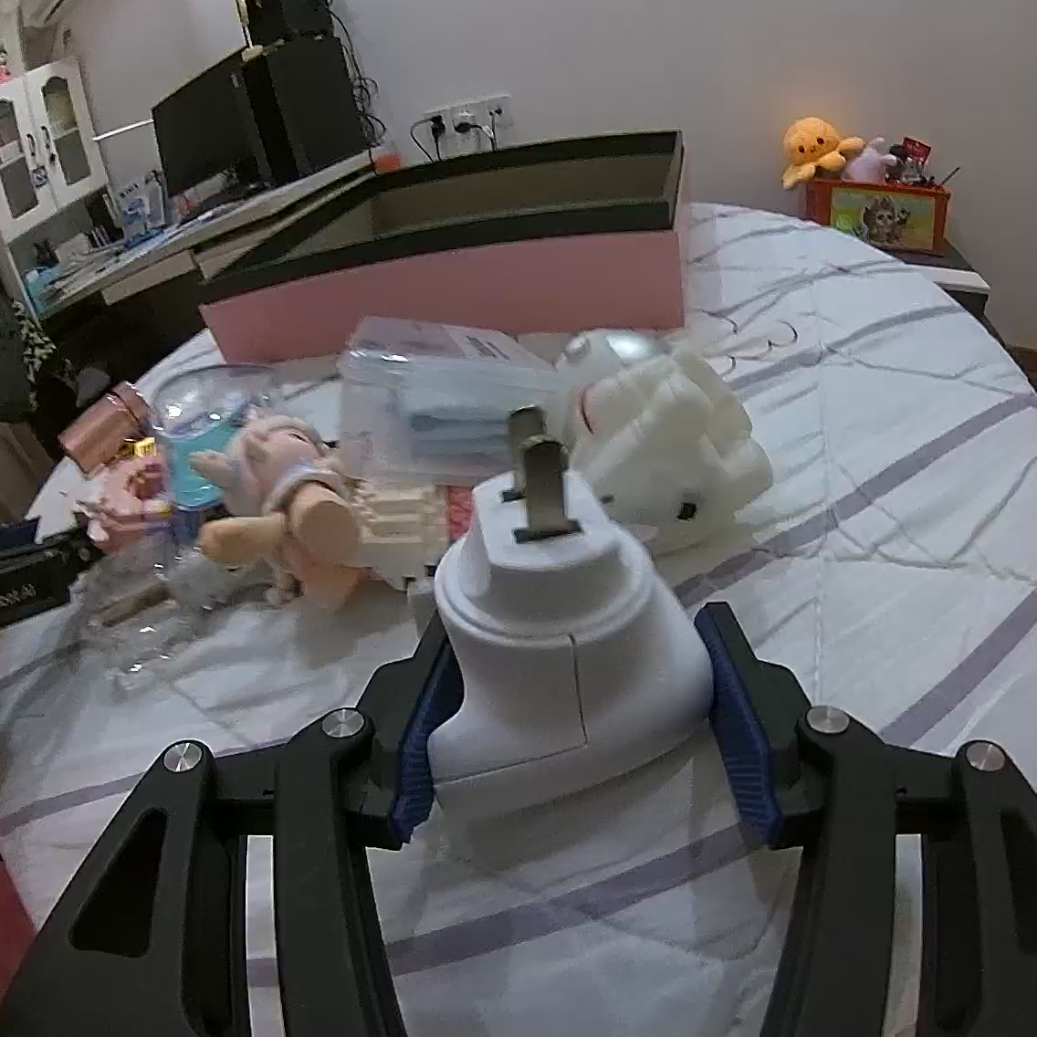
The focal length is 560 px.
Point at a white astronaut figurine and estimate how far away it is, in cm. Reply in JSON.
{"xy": [654, 429], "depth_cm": 12.1}
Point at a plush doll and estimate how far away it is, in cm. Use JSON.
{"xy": [284, 487], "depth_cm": 12.5}
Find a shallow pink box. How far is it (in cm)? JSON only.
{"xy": [563, 235], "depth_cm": 21.6}
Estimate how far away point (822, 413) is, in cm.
17.3
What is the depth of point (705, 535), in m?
0.141
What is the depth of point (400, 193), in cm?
42.4
